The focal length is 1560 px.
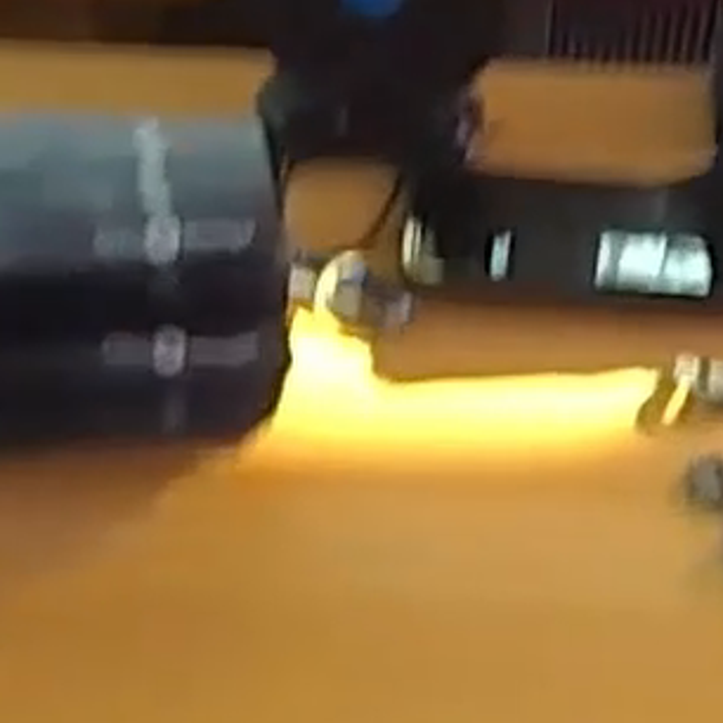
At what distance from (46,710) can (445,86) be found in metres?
0.336

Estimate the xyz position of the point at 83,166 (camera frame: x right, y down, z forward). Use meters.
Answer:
(-0.103, -0.073, 0.584)

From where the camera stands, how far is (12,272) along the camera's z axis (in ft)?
1.882

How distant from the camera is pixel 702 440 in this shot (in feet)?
2.094

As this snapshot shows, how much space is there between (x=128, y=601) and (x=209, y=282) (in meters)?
0.127

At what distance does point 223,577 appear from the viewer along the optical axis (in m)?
0.612

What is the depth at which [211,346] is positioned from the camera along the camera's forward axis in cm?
59.3

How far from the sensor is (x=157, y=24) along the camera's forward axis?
1.382 metres

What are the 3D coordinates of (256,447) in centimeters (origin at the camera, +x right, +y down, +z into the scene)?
(-4.2, 3.5, 63.4)

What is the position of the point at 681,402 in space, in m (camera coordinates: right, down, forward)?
(0.134, 0.017, 0.652)

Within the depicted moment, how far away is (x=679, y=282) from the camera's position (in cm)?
68.7

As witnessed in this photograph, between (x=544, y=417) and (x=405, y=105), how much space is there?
16.6cm

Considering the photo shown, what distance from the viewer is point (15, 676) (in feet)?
1.912

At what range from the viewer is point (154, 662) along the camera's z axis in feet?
1.954

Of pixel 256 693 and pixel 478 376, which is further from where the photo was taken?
pixel 478 376

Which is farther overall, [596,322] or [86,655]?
[596,322]

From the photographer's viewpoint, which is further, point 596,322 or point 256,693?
point 596,322

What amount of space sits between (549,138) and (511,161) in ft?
0.093

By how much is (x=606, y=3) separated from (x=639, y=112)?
566mm

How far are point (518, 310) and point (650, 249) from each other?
0.066 metres

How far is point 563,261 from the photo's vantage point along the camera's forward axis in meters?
0.697
